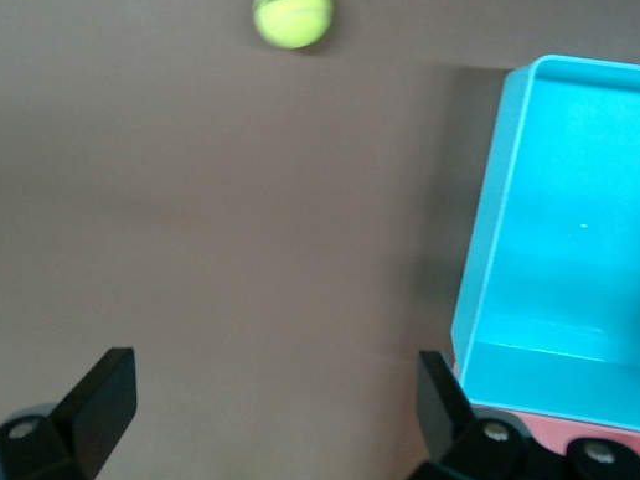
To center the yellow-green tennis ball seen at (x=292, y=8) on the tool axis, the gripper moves 6 millimetres to the left and 190 millimetres up.
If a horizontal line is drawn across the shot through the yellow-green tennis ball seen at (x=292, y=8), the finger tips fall below it.
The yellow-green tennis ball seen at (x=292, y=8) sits 352 millimetres from the gripper's fingertips.
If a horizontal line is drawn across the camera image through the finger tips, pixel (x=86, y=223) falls above it.
